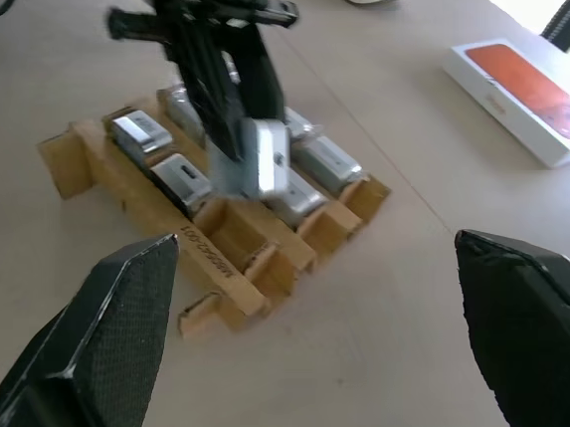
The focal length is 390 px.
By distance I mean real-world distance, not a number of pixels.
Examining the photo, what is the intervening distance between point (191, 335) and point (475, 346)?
0.590 ft

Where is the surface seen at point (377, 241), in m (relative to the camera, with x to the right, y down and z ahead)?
(0.070, 0.021, 0.300)

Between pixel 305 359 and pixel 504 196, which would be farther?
pixel 504 196

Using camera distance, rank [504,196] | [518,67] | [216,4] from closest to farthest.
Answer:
1. [216,4]
2. [504,196]
3. [518,67]

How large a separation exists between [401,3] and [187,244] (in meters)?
0.479

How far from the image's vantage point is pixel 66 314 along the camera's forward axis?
0.207ft

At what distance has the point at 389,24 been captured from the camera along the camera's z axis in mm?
501

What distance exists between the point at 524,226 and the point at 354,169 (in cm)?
17.3

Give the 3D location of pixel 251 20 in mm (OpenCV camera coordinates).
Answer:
(-18, -103, 210)

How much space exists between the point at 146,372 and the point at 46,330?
0.024 m

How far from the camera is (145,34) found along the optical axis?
0.661 ft

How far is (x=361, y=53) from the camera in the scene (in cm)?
45.2

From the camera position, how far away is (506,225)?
33.6 cm

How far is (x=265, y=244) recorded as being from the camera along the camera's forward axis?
0.786 feet

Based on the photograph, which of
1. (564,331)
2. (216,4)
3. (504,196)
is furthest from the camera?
(504,196)

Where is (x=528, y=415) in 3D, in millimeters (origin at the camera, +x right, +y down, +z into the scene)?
(44, 36, 70)

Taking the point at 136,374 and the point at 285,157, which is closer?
the point at 136,374

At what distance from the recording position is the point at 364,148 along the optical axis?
1.182 ft

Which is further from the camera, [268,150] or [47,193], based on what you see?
[47,193]

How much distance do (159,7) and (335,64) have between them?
0.879 ft

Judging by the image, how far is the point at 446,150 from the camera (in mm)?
382

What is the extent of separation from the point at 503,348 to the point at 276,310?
0.184m

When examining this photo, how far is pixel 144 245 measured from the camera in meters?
0.086
